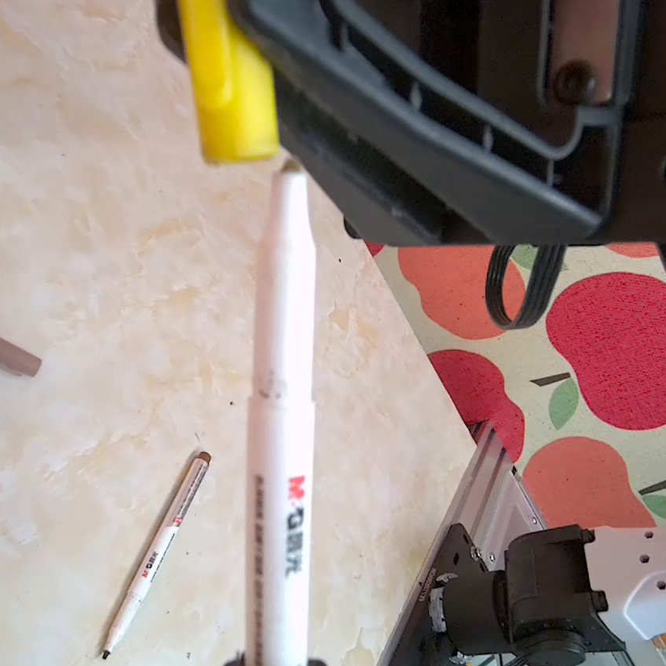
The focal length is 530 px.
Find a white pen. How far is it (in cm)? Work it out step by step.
Position in the image: (165, 536)
Opposite edges: (103, 658), (207, 452)
Size in the image = √((207 - 103)² + (658 - 452)²) = 231 px
Actual size ≈ 13.2 cm
Depth = focal length × actual size / size in the image = 530 × 13.2 / 231 = 30.3 cm
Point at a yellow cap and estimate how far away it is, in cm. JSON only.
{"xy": [228, 66], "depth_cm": 7.2}
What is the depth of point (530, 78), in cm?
9.2
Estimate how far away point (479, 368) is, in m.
0.717
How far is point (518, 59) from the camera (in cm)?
9.3
